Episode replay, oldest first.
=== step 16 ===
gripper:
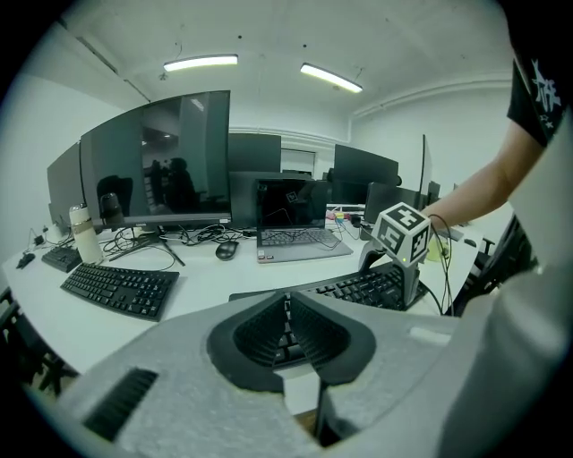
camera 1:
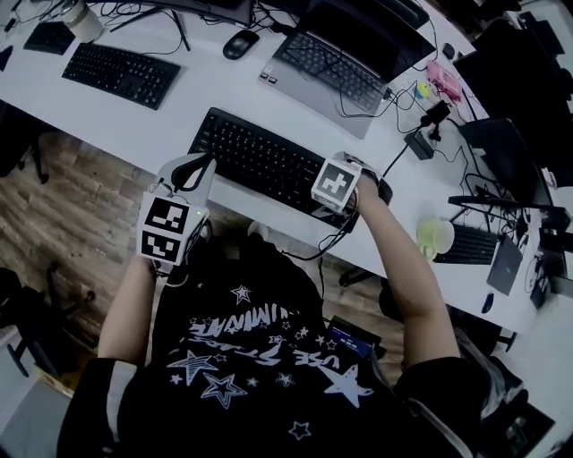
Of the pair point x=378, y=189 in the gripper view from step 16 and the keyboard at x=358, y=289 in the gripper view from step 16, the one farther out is point x=378, y=189 in the gripper view from step 16.
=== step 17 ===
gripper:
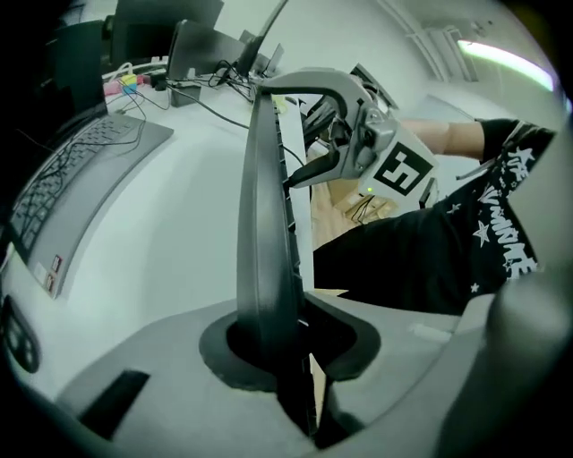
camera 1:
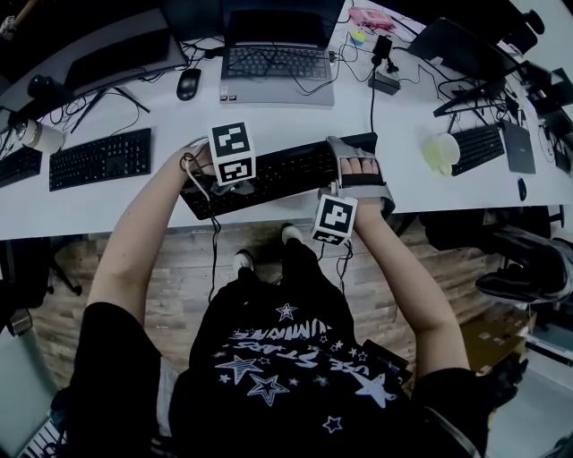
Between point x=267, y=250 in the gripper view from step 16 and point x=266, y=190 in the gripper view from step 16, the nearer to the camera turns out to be point x=267, y=250 in the gripper view from step 16.
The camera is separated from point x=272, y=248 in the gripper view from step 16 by 43.1 cm.
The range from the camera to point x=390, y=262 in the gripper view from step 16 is 34.4 cm.
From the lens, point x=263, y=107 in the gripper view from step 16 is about 257.5 cm away.
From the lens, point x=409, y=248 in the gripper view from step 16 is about 16.1 cm away.
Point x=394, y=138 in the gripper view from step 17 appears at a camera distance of 9.5 cm.
